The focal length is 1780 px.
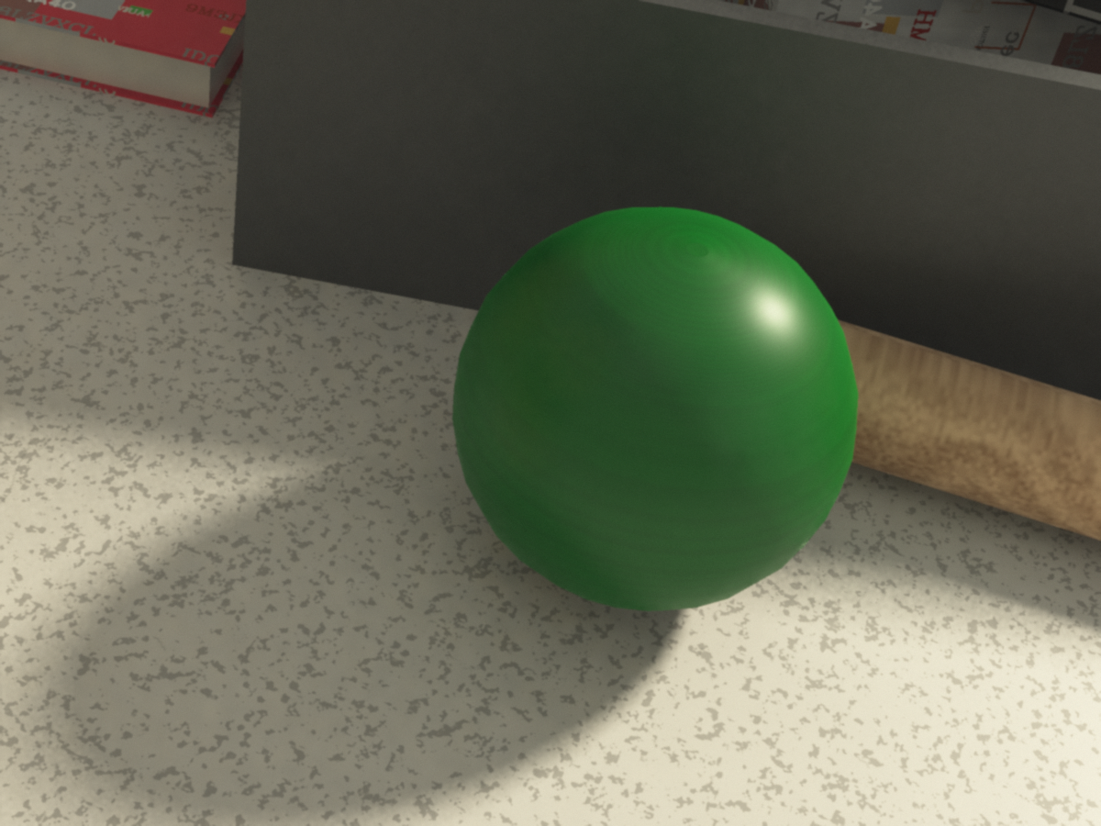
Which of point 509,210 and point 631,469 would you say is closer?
point 631,469

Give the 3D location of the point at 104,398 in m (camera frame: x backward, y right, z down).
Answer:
(-0.324, -0.081, -0.003)

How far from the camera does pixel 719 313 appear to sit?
266 mm

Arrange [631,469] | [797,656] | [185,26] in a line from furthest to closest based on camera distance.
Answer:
1. [185,26]
2. [797,656]
3. [631,469]

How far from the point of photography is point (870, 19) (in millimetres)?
407

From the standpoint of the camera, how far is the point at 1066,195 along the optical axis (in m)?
0.329

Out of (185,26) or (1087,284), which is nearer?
(1087,284)

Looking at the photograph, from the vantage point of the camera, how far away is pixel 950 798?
28.8cm

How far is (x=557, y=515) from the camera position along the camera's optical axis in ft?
0.889

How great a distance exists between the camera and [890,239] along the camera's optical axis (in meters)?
0.339

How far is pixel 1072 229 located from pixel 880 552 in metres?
0.071

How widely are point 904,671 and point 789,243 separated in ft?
0.282

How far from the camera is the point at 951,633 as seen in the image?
31.5 cm

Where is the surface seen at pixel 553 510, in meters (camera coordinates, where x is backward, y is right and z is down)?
(-0.271, 0.000, 0.015)

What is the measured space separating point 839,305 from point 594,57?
0.072 m

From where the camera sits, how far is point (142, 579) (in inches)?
11.59

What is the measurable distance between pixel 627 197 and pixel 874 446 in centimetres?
6.6
